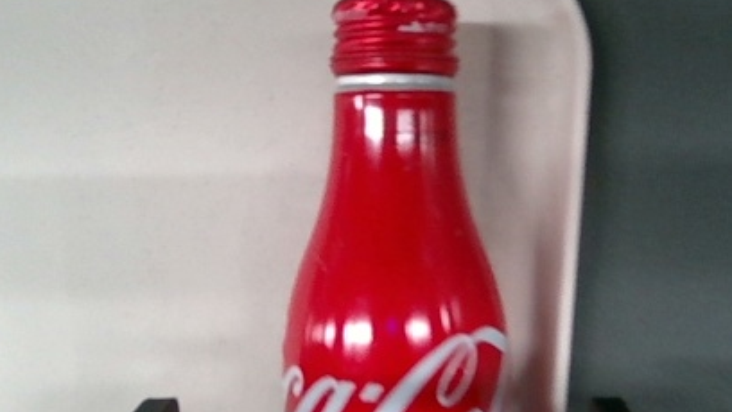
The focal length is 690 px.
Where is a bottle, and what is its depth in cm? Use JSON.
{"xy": [395, 335], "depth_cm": 13.7}
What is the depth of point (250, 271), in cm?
19.0
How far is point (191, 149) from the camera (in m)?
0.189
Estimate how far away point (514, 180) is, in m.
0.184
